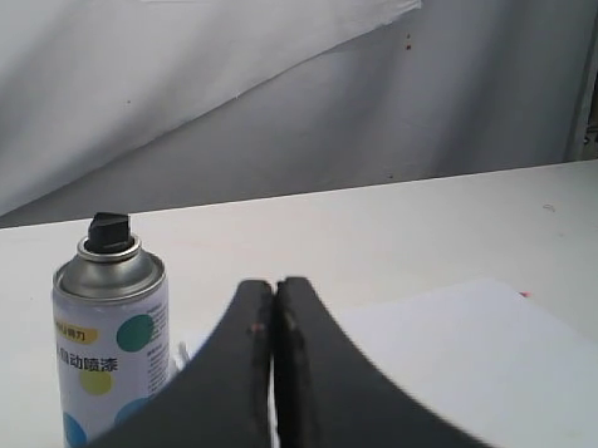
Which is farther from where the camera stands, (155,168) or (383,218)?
(155,168)

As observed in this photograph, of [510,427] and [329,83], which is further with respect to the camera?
[329,83]

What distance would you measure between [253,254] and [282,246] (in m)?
0.034

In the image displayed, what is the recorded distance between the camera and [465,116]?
45.93 inches

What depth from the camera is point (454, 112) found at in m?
1.152

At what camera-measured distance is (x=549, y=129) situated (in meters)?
1.273

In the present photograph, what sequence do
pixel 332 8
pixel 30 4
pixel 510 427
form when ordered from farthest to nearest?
pixel 332 8 → pixel 30 4 → pixel 510 427

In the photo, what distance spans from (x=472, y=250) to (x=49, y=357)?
0.418 metres

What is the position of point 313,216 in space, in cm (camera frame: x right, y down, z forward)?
(1.7, -0.9, 71.2)

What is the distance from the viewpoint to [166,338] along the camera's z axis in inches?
13.78

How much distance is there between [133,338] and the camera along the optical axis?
0.332 meters

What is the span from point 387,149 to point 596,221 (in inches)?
17.57

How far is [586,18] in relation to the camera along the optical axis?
47.57 inches

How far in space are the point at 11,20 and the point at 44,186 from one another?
0.744 feet

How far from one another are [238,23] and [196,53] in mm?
79

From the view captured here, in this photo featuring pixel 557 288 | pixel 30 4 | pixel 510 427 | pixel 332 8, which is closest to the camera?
pixel 510 427

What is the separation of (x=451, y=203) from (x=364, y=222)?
12.7 cm

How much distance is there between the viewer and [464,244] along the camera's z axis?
0.665 meters

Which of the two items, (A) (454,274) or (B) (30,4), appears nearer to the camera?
(A) (454,274)

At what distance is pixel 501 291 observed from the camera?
0.581 meters

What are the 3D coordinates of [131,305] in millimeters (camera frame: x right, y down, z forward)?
(-88, 43, 326)

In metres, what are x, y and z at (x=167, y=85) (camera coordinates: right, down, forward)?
(-0.193, -0.203, 0.891)

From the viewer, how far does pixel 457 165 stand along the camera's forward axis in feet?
3.941
